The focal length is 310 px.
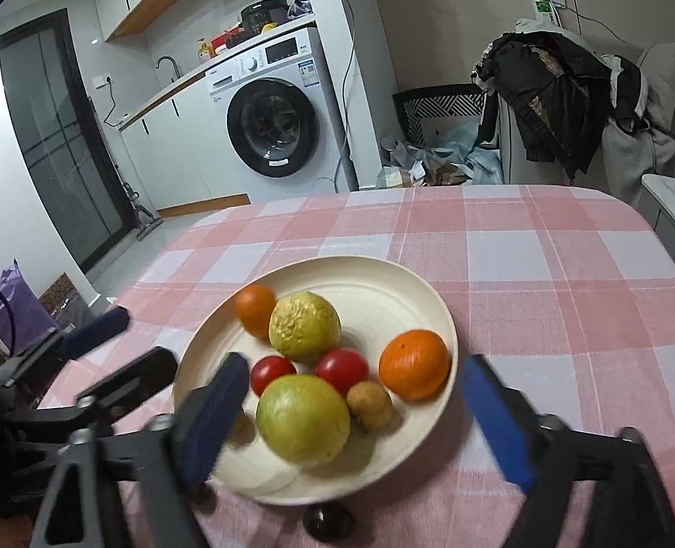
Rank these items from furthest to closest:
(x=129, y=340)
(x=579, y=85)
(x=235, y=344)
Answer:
(x=579, y=85) > (x=129, y=340) > (x=235, y=344)

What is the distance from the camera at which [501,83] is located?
70.2 centimetres

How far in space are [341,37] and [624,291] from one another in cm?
128.9

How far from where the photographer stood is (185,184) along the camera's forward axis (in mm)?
2097

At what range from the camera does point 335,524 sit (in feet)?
0.354

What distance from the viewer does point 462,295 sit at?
0.731 ft

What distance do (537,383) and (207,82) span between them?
176.2 cm

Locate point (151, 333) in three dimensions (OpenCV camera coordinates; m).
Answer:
(-0.210, 0.065, 0.303)

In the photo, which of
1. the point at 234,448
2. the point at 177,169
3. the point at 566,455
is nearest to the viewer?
the point at 566,455

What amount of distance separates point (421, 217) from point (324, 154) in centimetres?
112.5

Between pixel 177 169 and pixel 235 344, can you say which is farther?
pixel 177 169

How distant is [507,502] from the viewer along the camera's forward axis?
104mm

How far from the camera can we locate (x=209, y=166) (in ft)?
6.170

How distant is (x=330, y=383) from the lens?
0.165 meters

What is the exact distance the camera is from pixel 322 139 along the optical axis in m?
1.291

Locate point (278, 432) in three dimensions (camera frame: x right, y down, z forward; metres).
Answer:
(-0.028, 0.072, 0.128)

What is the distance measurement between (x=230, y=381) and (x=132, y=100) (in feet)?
10.145

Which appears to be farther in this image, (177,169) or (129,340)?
(177,169)

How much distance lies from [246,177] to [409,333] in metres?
1.649

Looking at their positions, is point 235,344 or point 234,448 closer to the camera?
point 234,448

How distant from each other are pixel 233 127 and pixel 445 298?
4.999 ft

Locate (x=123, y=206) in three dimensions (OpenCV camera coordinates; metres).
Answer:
(-1.865, -0.589, 2.203)

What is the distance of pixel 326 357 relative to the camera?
17.6 cm
